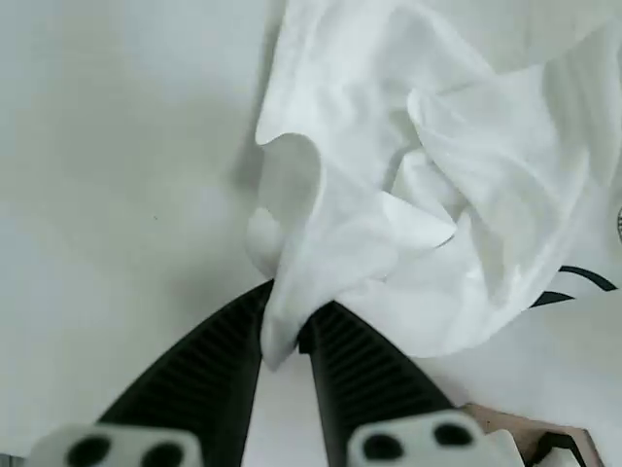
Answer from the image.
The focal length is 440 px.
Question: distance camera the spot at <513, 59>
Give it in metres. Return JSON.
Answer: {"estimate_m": 0.234}

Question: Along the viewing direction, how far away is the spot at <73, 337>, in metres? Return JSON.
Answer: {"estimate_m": 0.306}

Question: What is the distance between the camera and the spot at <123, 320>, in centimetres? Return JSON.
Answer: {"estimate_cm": 29.7}

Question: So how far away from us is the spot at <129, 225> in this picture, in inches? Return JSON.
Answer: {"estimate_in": 11.4}

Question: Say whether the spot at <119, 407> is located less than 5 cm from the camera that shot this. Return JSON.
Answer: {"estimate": false}

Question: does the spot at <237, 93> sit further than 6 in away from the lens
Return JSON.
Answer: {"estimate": true}

